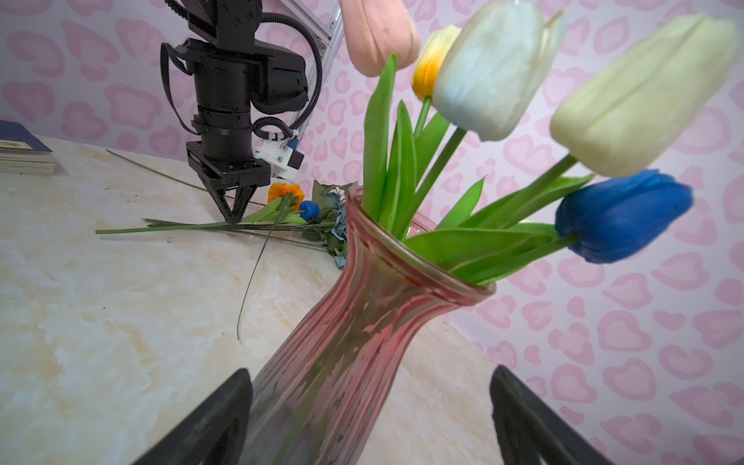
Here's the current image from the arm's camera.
[request] How big a vertical shift, in the gripper's own frame, aims the gripper at the green stem @ (401, 221)? [centimetres]
[reply] up by 2.9
[request] sideways offset the vase vs gripper
[centimetres]
[reply] left by 2.7
[request] How far is the blue tulip @ (616, 214) from my fingertips? [centimetres] Number only.
[reply] 11.7
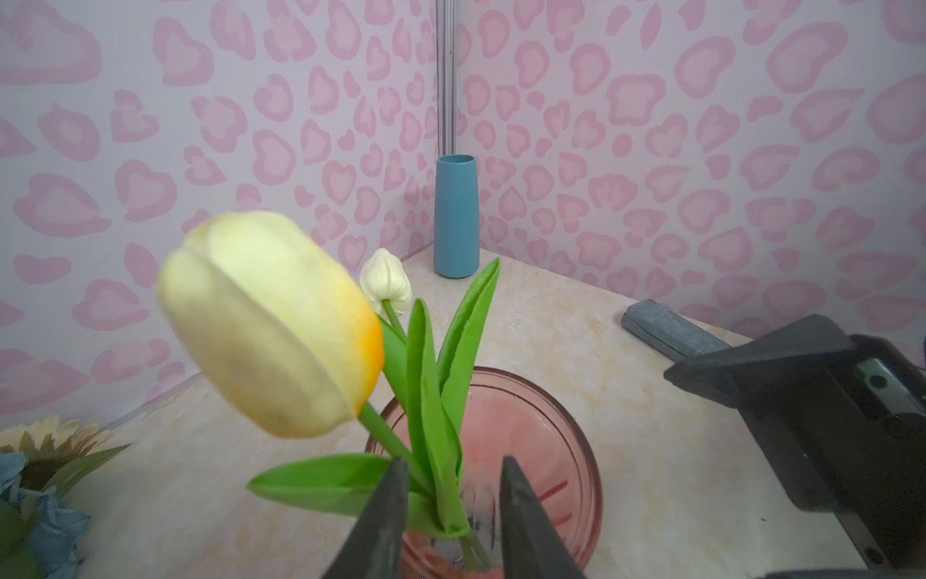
[request] sideways offset the flower stem @ (387, 304) vs gripper
[centimetres]
[reply] left by 3.7
